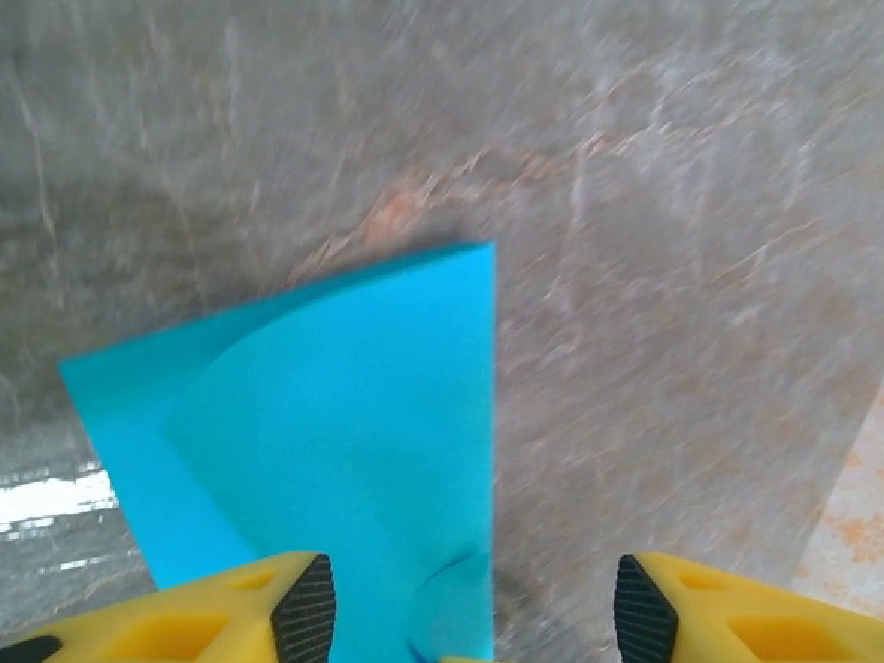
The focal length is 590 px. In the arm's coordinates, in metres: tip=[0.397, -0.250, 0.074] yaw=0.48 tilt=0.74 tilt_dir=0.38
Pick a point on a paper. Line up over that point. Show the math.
Paper: at (315, 417)
Spot straight below the gripper: (302, 423)
Gap right in the picture ~ 0.004 m
Gap up in the picture ~ 0.000 m
Picture right, in the arm's axes = (cos(yaw), sin(yaw)) = (cos(0.48), sin(0.48)) = (0.887, 0.462)
Picture up, in the arm's axes = (-sin(yaw), cos(yaw)) = (-0.462, 0.887)
Move = gap right * picture right + gap up * picture up = 0.004 * (0.887, 0.462) + 0.000 * (-0.462, 0.887) = (0.004, 0.002) m
Goal = tip + move = (0.397, -0.250) + (0.004, 0.002) = (0.401, -0.248) m
Length of the move = sqrt(0.004**2 + 0.002**2) = 0.004 m
Lined up already (within 0.02 m)? 0.004 < 0.02, so yes
